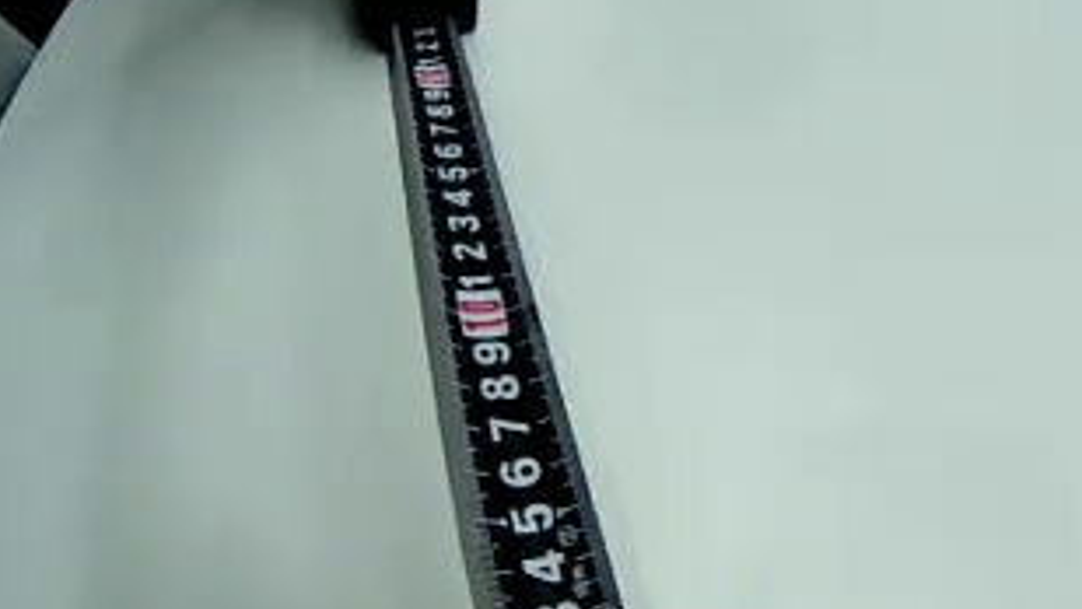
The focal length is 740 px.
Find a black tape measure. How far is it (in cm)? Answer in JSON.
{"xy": [544, 589], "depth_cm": 12.8}
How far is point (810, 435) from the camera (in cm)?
15.8
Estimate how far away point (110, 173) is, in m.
0.225
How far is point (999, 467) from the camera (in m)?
0.151
